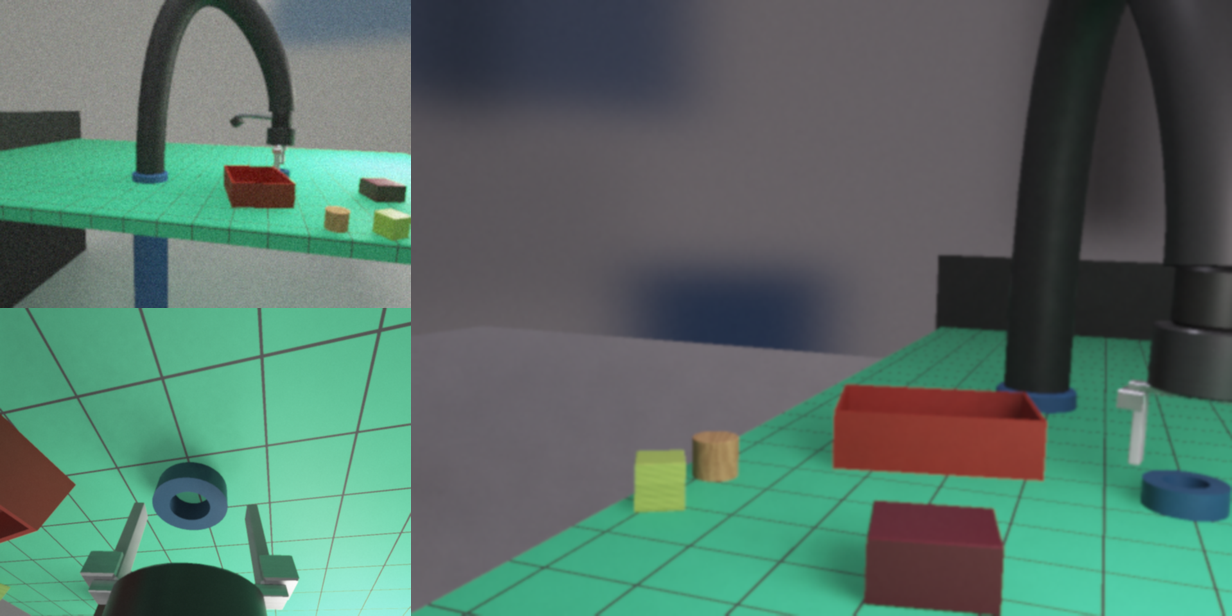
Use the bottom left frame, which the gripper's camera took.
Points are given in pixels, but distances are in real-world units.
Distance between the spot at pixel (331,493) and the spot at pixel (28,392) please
Roughly 234 mm.
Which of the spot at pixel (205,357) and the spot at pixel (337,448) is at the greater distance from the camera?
My answer is the spot at pixel (337,448).
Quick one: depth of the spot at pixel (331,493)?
Estimated at 172 mm.
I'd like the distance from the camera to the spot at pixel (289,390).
It's about 126 mm away.
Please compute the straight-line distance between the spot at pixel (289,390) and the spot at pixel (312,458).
About 57 mm.
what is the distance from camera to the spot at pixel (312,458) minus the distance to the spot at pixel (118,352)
Just about 34 mm.
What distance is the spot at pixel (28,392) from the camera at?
Maybe 136 mm.
